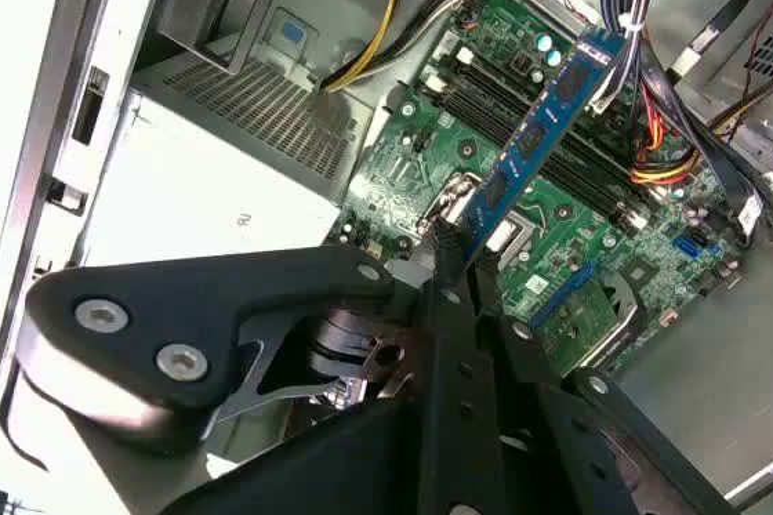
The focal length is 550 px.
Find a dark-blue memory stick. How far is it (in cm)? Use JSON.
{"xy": [590, 60], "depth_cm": 13.8}
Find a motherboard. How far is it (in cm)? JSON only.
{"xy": [605, 256], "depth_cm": 36.6}
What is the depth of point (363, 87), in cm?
32.3
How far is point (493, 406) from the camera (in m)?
0.088
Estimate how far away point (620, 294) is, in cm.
32.7
